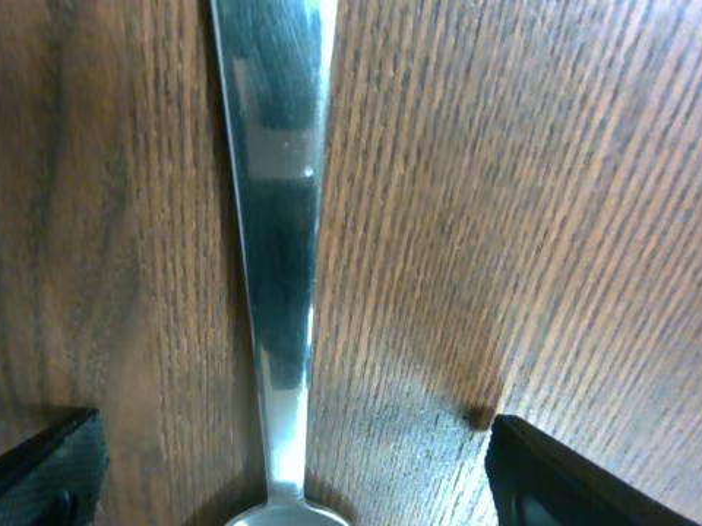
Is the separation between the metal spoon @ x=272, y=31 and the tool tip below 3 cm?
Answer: no
